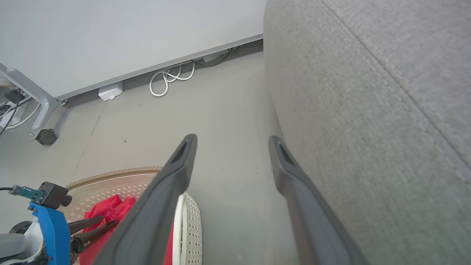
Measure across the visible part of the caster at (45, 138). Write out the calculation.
Physical size ≈ 6.6 cm
Opposite edges: (41, 144), (52, 129)
Apparent size = √((52 − 41)² + (144 − 129)²) = 19 px
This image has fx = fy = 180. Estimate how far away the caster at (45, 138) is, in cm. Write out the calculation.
Depth = focal length × physical size ÷ apparent size = 180 × 6.6 ÷ 19 = 62.5 cm
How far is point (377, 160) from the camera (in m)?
0.102
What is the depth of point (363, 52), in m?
0.121
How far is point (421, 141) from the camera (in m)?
0.084
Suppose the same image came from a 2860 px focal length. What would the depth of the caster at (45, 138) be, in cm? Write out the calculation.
Depth = focal length × physical size ÷ apparent size = 2860 × 6.6 ÷ 19 = 993.5 cm
